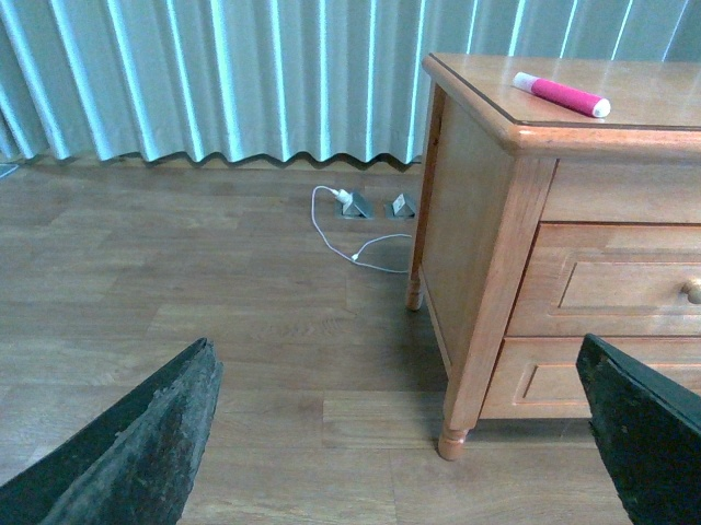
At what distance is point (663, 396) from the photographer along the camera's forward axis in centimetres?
7.8

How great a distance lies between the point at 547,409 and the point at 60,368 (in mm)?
848

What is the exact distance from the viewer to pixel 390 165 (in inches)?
71.20

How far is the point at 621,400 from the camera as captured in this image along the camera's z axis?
0.084 metres

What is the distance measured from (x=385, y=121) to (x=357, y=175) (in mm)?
228

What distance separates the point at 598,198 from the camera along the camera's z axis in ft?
1.325

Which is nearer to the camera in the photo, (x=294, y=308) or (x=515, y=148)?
(x=515, y=148)

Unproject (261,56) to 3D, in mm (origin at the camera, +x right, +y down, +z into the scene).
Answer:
(-305, -728, 1489)

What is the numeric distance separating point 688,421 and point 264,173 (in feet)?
5.608

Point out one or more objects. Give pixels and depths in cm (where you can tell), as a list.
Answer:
- white cord (320,230)
- pink marker (563,94): 41.2 cm

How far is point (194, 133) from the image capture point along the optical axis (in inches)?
63.64

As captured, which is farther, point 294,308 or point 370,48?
point 370,48

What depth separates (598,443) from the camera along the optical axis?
0.093m

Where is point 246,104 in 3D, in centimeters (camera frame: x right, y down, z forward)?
(-37.8, -60.1, 159.4)

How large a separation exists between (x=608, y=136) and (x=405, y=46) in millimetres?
1327

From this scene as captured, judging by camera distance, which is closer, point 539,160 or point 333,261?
point 539,160

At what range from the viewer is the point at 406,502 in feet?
2.004

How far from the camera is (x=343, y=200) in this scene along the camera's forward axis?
1.422 metres
